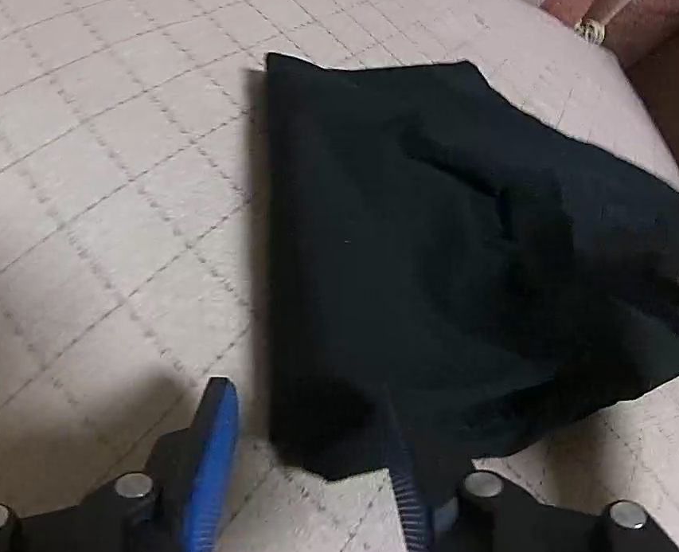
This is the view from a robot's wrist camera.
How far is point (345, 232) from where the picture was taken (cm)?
The camera is separated from point (345, 232) by 18.5 cm.
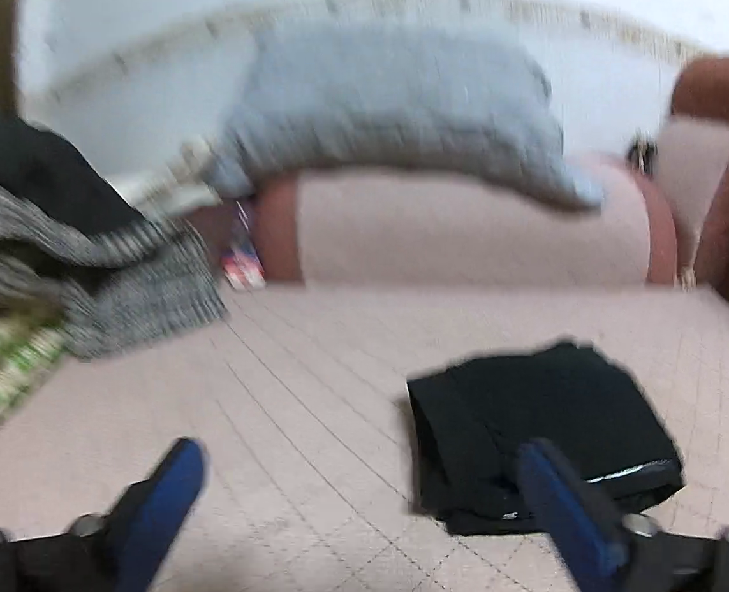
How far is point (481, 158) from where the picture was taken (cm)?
The camera is separated from point (481, 158) by 57.9 cm.
